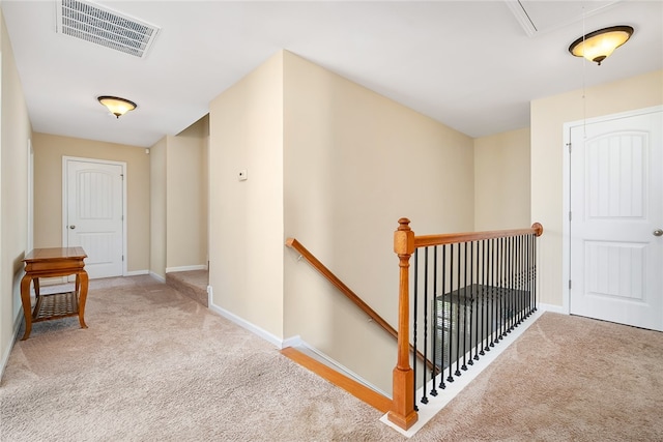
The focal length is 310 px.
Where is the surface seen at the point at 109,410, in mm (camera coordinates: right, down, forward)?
(-1197, 1021, 1690)

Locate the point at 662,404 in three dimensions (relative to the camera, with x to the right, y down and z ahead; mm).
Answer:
(1851, 1026, 1756)

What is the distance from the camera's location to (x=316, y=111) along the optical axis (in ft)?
9.00

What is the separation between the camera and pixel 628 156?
2990 millimetres

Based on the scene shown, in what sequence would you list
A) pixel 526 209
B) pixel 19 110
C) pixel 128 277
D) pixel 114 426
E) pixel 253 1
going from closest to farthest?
pixel 114 426
pixel 253 1
pixel 19 110
pixel 526 209
pixel 128 277

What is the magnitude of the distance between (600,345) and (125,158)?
6.91 metres

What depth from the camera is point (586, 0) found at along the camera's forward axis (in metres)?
1.93

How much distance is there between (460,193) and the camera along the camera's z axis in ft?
15.8

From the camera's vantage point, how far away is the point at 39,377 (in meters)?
2.02

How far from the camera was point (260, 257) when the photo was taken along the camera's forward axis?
2.75 m

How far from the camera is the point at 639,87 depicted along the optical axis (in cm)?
294

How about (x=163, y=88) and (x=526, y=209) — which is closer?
(x=163, y=88)

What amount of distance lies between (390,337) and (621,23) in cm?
328

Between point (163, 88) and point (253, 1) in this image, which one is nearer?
point (253, 1)

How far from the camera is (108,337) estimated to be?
2.69 m

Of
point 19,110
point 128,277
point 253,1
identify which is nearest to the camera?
point 253,1

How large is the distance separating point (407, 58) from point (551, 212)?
7.67 feet

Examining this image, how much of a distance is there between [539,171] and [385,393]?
118 inches

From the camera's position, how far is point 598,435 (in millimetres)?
1519

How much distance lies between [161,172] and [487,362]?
5.31 metres

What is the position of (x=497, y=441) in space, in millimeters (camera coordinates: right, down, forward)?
(776, 1030, 1465)

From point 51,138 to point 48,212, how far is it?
3.85ft
